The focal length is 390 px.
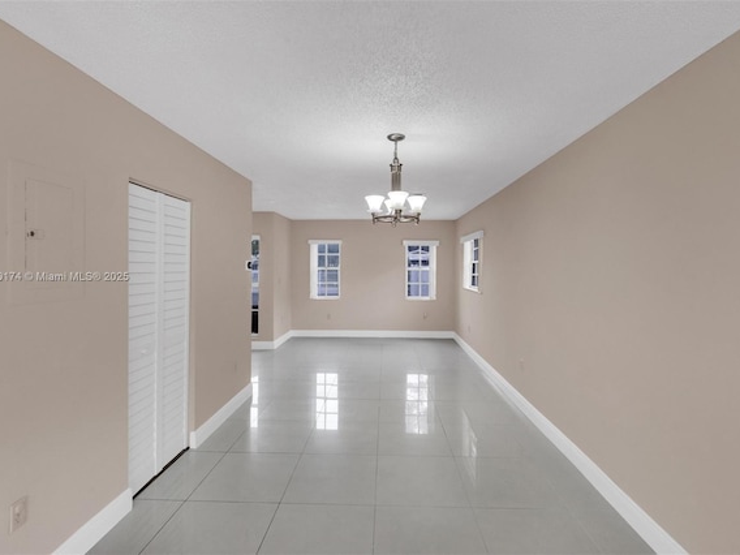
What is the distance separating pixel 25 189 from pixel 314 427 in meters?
2.76

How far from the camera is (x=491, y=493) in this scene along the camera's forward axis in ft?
8.34

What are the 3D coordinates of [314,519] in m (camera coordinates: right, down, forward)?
(-0.32, 1.41, 2.30)

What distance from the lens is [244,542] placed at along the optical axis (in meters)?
2.12

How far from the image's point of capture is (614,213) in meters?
2.45

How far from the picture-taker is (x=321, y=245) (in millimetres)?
8340

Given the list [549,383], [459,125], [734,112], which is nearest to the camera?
[734,112]

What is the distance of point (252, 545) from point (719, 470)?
2244 millimetres

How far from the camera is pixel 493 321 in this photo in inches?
207

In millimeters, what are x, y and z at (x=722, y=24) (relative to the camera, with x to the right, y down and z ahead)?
(1390, -997, 1515)

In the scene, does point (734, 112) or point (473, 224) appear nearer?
point (734, 112)

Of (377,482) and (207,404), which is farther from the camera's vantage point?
(207,404)

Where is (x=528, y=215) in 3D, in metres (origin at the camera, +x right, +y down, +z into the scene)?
(1.62, -0.63, 3.98)

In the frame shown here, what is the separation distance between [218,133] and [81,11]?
4.37 feet

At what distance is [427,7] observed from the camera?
4.82 ft

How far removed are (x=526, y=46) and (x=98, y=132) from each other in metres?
2.19

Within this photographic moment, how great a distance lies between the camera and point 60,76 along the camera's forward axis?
1886 mm

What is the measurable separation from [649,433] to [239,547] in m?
2.27

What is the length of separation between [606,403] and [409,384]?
2.68 meters

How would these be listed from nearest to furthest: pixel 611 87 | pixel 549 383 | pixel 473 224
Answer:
pixel 611 87, pixel 549 383, pixel 473 224

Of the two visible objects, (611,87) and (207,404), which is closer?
(611,87)

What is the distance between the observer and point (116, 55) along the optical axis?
1.85 metres

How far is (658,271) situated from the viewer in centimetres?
202
